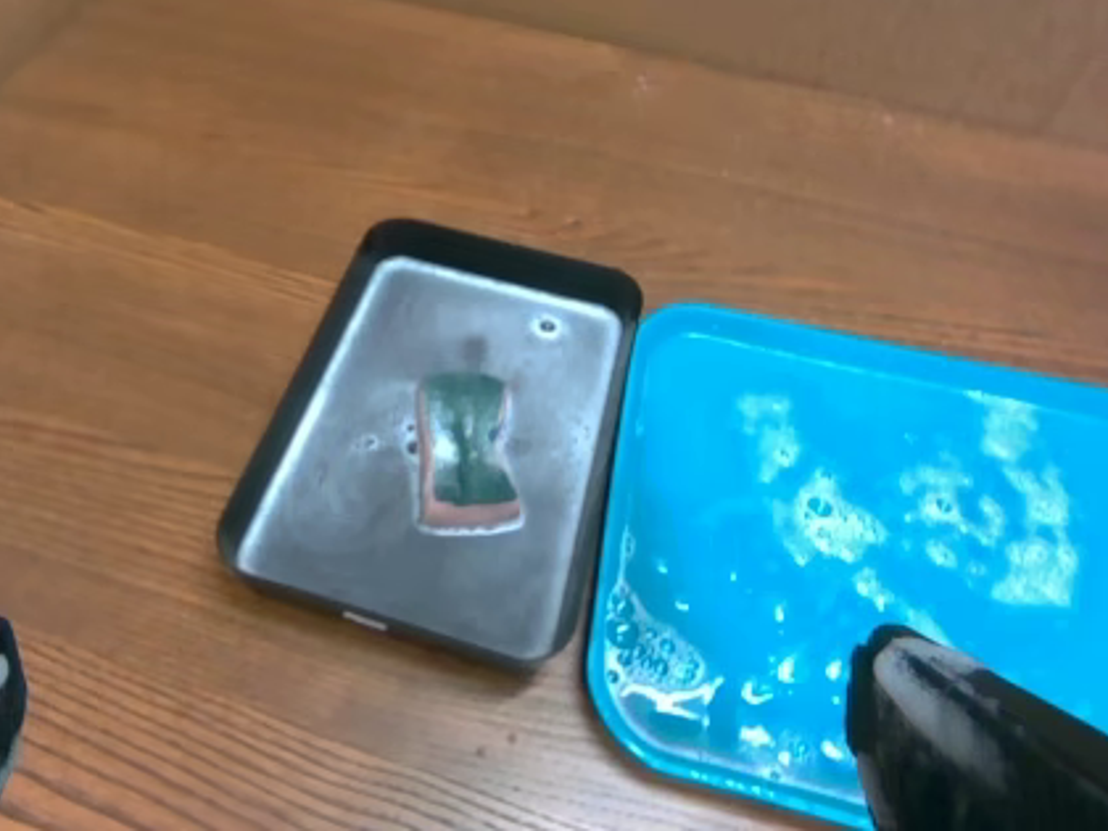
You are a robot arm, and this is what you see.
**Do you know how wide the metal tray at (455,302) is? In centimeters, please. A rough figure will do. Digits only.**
19

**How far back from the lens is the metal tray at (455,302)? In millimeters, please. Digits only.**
577

